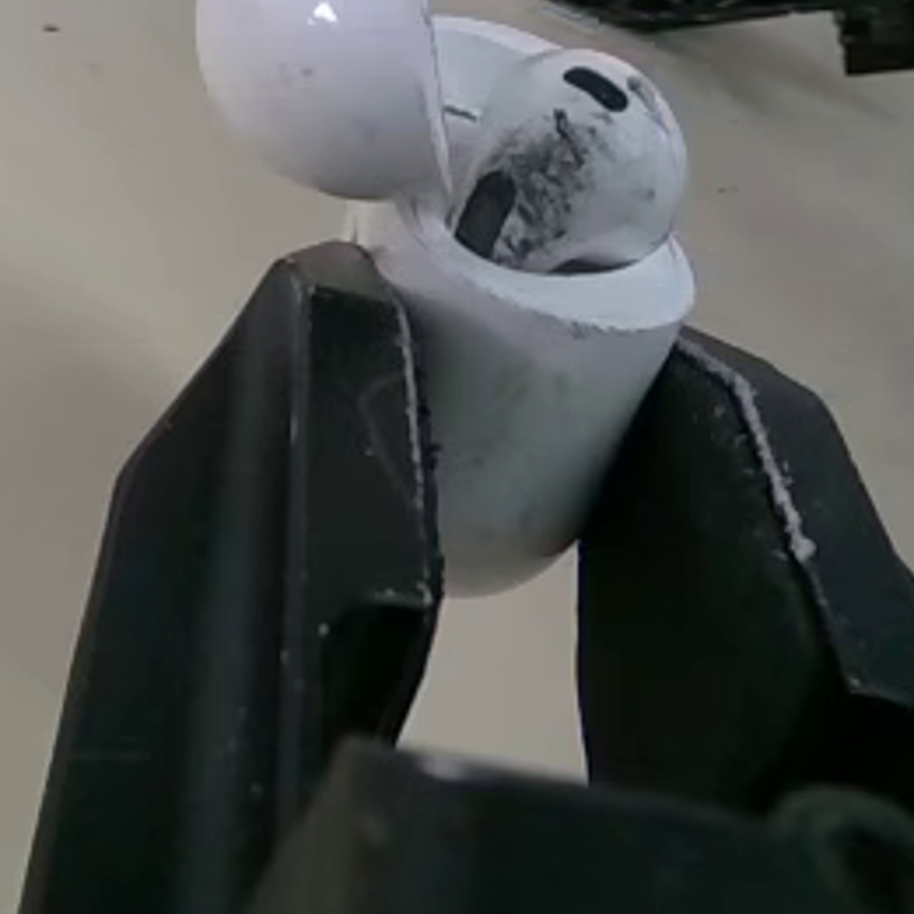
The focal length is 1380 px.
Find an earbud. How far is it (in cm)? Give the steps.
Location: (572, 183)
Edge pixels: (476, 135), (679, 202)
Apparent span = sqrt((679 - 476)^2 + (202 - 135)^2) = 214 px
Actual span: about 1.3 cm
Depth = focal length * actual span / apparent span = 1380 * 1.3 / 214 = 8.4 cm
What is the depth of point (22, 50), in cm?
23.1
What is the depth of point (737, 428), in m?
0.076
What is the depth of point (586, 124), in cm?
8.3
